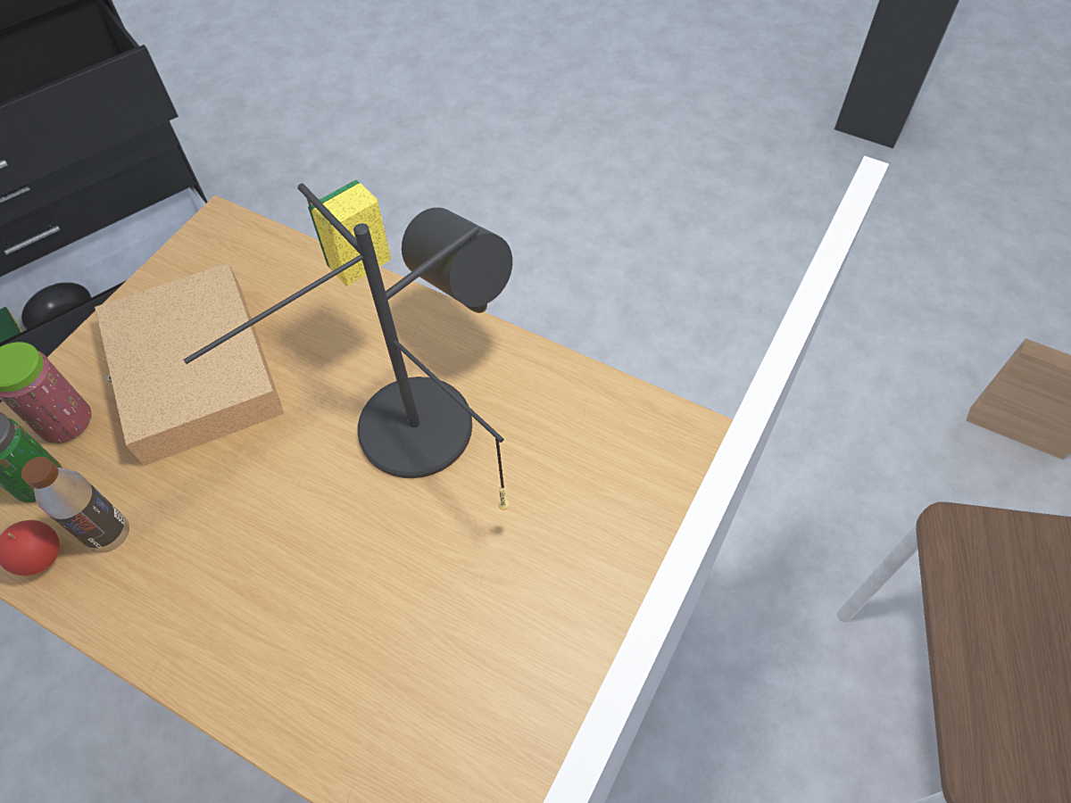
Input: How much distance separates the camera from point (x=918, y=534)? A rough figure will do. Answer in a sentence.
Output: The estimated depth of point (x=918, y=534) from the camera is 49 inches.
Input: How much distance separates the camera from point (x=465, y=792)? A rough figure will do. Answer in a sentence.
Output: The estimated depth of point (x=465, y=792) from the camera is 33 inches.
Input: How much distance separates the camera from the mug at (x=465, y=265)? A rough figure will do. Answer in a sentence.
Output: The estimated depth of the mug at (x=465, y=265) from the camera is 35 inches.
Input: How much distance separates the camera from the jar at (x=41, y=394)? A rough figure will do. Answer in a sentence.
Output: The estimated depth of the jar at (x=41, y=394) from the camera is 38 inches.
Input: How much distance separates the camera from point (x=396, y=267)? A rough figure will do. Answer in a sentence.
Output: The estimated depth of point (x=396, y=267) from the camera is 84 inches.
